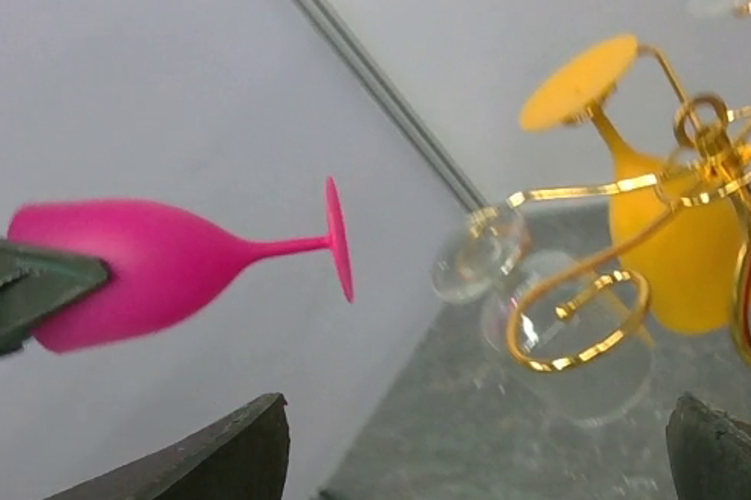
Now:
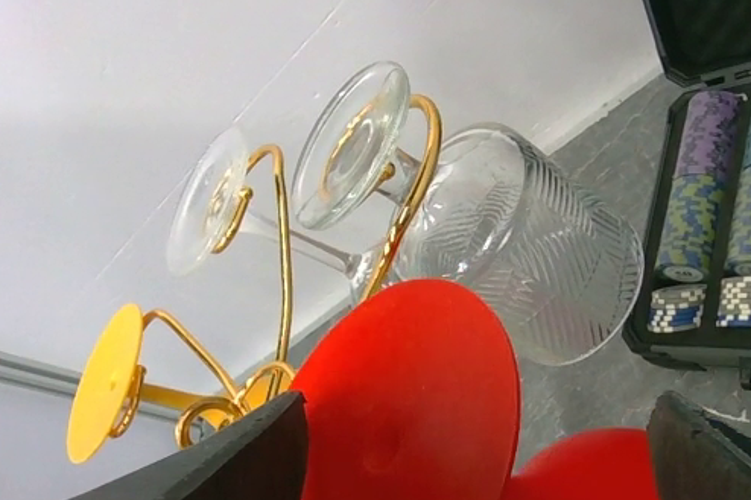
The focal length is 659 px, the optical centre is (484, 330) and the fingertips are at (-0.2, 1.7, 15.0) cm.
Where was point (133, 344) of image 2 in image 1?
[617, 67]
